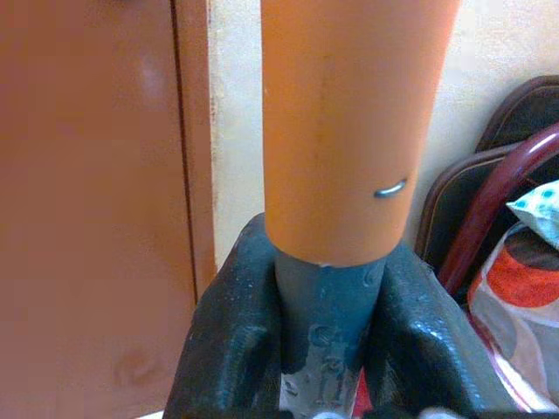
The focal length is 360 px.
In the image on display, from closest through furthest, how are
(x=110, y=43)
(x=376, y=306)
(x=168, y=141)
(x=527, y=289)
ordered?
(x=376, y=306) → (x=110, y=43) → (x=168, y=141) → (x=527, y=289)

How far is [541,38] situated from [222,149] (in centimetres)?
61.3

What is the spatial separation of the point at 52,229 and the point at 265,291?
0.567m

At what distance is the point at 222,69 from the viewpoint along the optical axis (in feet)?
1.574

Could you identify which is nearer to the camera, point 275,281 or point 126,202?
point 275,281

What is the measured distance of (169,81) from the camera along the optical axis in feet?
1.514

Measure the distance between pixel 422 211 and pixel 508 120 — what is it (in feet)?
0.767

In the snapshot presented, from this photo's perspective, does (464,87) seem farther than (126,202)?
Yes

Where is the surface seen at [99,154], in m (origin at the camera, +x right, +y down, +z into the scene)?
(-0.251, -0.076, 0.483)

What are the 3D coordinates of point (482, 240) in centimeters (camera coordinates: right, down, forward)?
(37.4, 5.7, 67.0)

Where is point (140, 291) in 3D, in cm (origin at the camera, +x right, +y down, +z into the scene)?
(-25.6, 14.5, 63.6)

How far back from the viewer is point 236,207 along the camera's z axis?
60.5 centimetres

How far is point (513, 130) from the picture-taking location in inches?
27.39

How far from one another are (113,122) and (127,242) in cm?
20.0

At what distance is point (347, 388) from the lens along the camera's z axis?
0.080m

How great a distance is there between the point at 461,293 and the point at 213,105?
62.3 centimetres

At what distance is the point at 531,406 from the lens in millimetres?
604

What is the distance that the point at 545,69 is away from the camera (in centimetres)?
69.3

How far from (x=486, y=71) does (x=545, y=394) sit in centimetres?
56.2

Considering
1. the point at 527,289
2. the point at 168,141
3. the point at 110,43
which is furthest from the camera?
the point at 527,289

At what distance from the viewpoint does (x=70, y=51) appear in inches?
15.98

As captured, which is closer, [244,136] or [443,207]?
[244,136]

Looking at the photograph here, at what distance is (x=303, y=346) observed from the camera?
70mm
